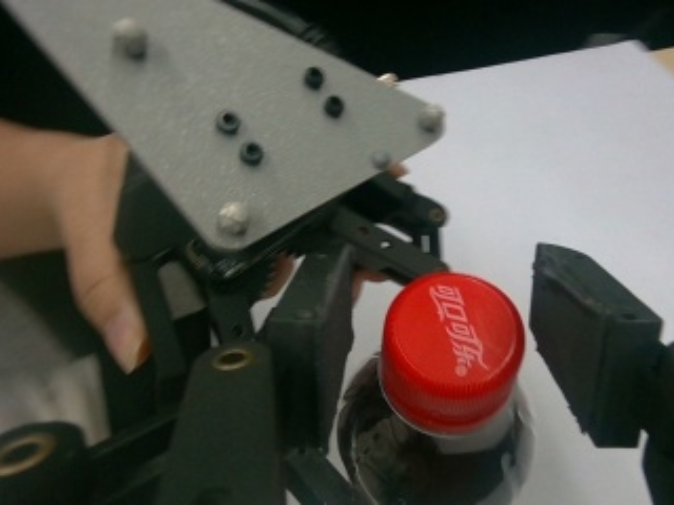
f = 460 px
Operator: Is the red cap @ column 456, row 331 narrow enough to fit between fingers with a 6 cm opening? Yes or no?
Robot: Yes
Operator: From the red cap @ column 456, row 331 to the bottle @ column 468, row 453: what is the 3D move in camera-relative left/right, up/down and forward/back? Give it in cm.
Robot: Right: 0.6 cm, down: 3.7 cm, forward: 2.7 cm
